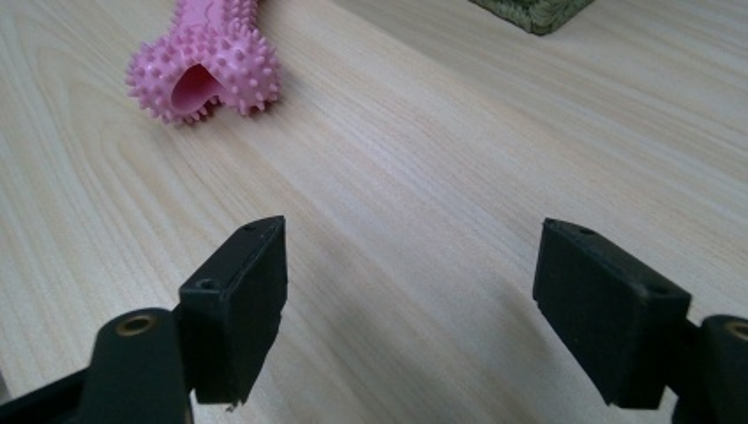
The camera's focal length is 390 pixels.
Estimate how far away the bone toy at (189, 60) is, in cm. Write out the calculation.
Real span ≈ 5.5 cm
Edge pixels: (128, 69), (274, 49)
Apparent span = √((274 − 128)² + (69 − 49)²) = 147 px
Distance from the camera = focal length × real span / apparent span = 390 × 5.5 / 147 = 14.6 cm
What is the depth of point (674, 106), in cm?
14.2
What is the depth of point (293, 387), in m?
0.112
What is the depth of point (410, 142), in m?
0.147
